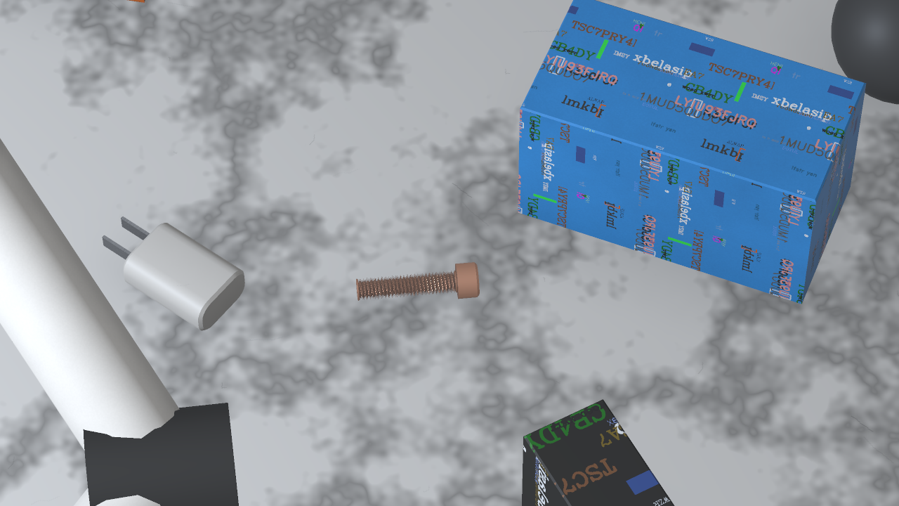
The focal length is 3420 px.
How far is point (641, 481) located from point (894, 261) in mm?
225

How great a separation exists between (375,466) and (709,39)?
0.772 ft

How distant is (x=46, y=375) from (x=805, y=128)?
35.1cm

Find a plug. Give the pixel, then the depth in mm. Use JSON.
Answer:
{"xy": [180, 273], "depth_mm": 1487}

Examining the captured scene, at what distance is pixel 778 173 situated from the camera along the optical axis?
1444mm

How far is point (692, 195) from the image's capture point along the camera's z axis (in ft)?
4.810

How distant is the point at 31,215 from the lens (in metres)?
1.318

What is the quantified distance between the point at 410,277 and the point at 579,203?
81 millimetres

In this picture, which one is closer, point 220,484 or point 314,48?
point 220,484

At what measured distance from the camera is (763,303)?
1500 millimetres

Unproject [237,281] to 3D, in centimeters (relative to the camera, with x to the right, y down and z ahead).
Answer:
(-9.2, 1.2, 149.2)

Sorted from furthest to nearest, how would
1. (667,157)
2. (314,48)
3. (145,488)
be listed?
1. (314,48)
2. (667,157)
3. (145,488)

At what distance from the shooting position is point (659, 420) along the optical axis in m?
1.466

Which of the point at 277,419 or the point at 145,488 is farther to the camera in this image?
the point at 277,419

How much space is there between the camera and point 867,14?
1518 millimetres

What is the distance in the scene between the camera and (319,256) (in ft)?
4.972

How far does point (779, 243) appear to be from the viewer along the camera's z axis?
1.469 m

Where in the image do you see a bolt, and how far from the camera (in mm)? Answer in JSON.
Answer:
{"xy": [455, 281], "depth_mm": 1494}

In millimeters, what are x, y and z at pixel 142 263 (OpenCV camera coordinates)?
(-134, 4, 1491)
